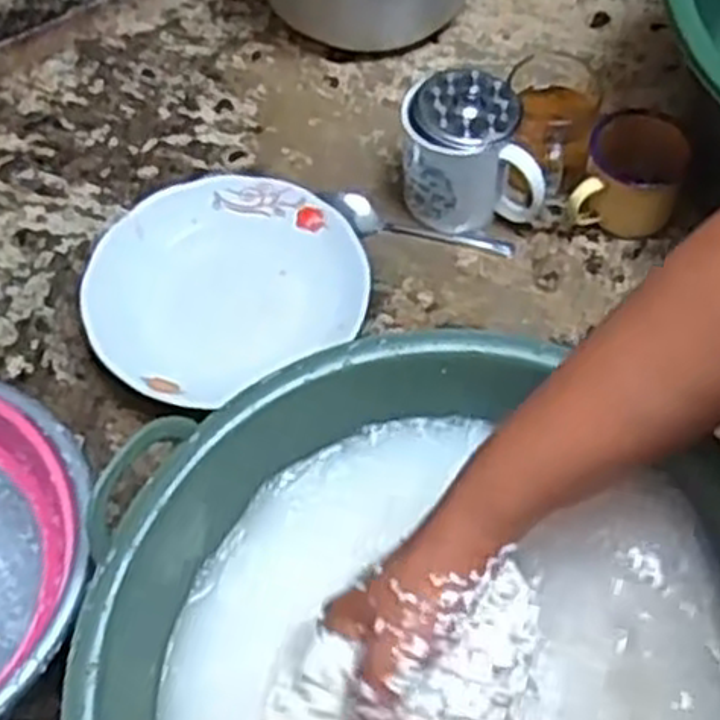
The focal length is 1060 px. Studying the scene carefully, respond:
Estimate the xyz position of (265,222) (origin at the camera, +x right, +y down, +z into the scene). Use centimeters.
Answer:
(-7.1, -10.3, 79.5)

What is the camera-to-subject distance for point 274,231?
792 millimetres

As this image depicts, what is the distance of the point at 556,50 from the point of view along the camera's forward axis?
35.50 inches

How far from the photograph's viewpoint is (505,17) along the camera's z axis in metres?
0.928

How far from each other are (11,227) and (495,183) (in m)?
0.373

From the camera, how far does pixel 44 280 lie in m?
0.798

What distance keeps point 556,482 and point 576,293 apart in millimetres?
323

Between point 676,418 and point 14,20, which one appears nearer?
point 676,418

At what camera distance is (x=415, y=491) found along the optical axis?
62.0 centimetres

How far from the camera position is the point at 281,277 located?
0.777 metres

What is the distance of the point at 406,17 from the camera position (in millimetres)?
894

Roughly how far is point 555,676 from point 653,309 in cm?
22.7

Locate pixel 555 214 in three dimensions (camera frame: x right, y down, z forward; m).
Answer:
(0.152, -0.113, 0.815)

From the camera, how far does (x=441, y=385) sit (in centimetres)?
61.0

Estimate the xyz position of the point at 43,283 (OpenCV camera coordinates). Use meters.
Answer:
(-0.234, -0.057, 0.795)

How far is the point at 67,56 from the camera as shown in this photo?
915 mm

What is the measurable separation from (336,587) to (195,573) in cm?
7.9

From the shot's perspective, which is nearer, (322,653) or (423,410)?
(322,653)

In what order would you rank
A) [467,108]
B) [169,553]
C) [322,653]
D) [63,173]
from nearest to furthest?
[322,653]
[169,553]
[467,108]
[63,173]

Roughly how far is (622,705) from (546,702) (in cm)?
3.9

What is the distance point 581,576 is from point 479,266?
28.3 centimetres

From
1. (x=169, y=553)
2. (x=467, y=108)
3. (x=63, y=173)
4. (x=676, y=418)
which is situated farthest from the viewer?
(x=63, y=173)
